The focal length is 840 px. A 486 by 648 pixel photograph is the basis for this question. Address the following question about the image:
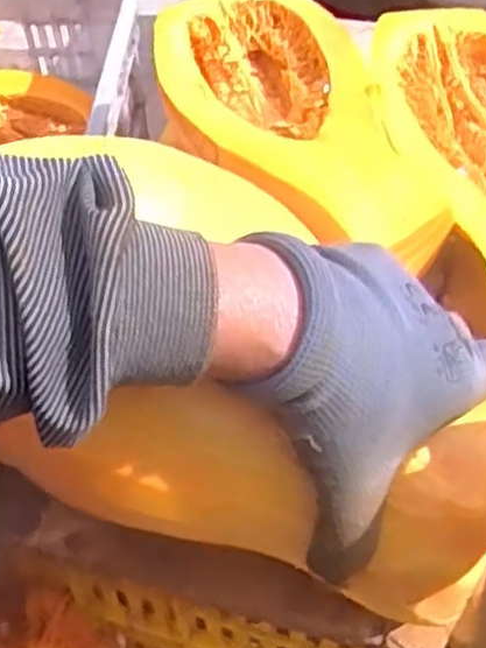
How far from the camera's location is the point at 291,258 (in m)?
0.284

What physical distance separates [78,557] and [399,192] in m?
0.271

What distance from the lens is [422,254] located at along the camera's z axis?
1.644ft

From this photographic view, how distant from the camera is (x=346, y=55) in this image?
22.54 inches

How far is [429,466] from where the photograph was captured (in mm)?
330

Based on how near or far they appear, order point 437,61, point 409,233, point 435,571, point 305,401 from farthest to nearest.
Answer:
point 437,61 > point 409,233 > point 435,571 > point 305,401

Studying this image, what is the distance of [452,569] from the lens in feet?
1.080

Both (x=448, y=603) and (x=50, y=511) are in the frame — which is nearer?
(x=448, y=603)

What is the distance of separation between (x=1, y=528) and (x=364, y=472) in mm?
219

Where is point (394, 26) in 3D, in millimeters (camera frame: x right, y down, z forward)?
(105, -207, 599)

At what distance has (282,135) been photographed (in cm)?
53.1

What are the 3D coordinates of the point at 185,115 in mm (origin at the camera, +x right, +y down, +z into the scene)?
(-38, -136, 550)

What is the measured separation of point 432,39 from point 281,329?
1.329 ft

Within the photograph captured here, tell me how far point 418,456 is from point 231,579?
0.414 feet

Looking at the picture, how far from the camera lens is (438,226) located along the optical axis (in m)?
0.488

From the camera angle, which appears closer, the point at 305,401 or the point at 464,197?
the point at 305,401

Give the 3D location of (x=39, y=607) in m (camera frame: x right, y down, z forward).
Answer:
(-0.123, 0.171, 0.493)

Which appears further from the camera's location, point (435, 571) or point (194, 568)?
point (194, 568)

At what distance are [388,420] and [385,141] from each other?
0.880 ft

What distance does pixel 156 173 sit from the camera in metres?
0.366

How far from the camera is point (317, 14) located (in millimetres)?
595

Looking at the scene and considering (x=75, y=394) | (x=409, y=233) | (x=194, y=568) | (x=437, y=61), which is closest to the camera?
(x=75, y=394)

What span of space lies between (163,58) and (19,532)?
330 mm
